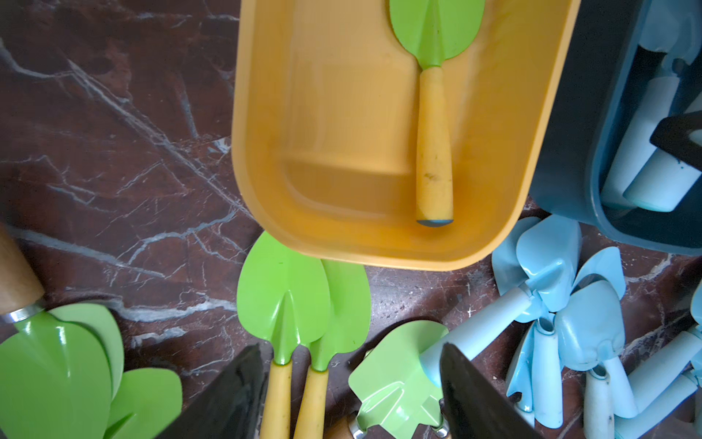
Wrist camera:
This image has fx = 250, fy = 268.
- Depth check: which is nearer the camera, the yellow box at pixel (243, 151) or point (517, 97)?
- the yellow box at pixel (243, 151)
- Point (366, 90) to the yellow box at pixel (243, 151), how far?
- 10.7 cm
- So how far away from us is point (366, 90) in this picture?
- 17.8 cm
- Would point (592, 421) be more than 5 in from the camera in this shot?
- yes
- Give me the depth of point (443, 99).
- 17.2 cm
